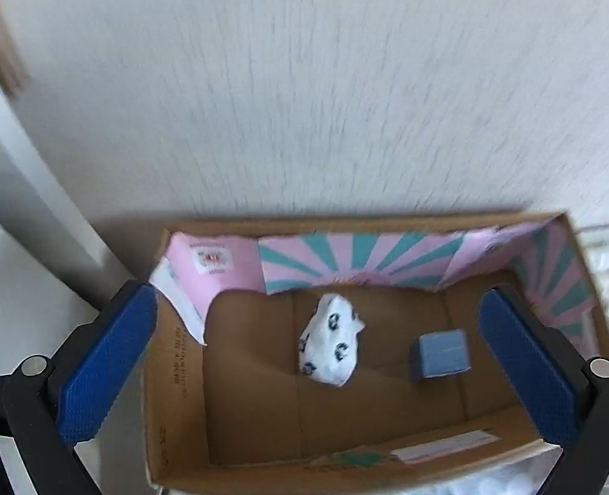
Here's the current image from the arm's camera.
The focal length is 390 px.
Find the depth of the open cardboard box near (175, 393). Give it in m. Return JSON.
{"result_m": 0.249}
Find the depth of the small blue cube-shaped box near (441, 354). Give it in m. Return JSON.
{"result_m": 0.277}
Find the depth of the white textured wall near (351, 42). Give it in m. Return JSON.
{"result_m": 0.153}
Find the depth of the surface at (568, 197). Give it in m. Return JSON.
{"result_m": 0.261}
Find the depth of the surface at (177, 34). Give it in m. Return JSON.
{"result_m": 0.146}
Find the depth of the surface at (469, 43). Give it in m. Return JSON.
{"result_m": 0.150}
